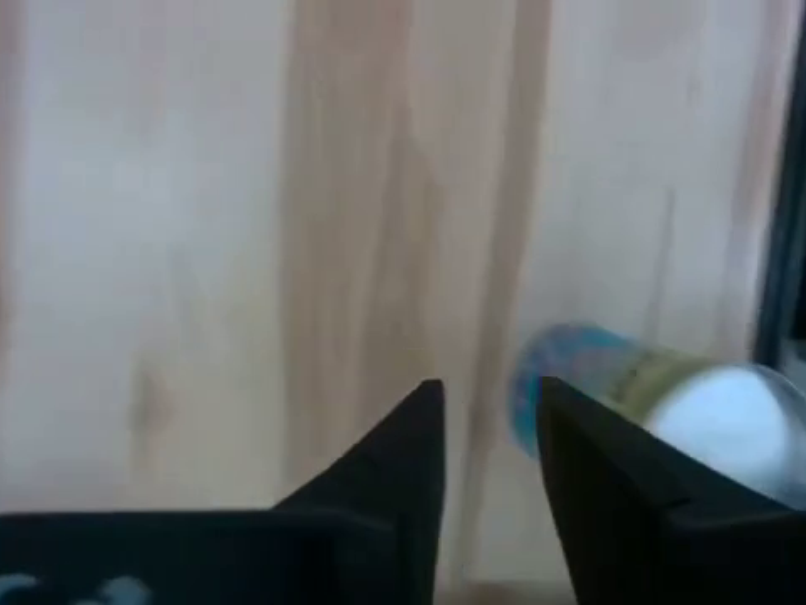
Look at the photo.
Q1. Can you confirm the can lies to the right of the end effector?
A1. yes

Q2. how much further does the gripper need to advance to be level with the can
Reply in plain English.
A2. The gripper's remaining advance to be level with the can is 6.1 cm.

